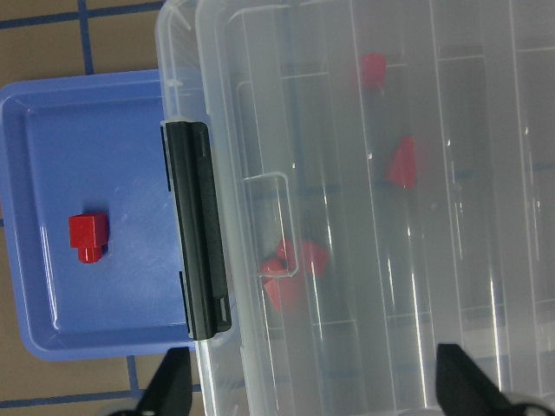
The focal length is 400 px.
How much distance separates the camera from pixel 220,263? Measure in centimetres.
32.9cm
How much distance separates the camera from pixel 123,289? Measure in centimetres.
50.2cm
How much distance separates the camera from pixel 210,297? Measure in centimetres.
32.6cm
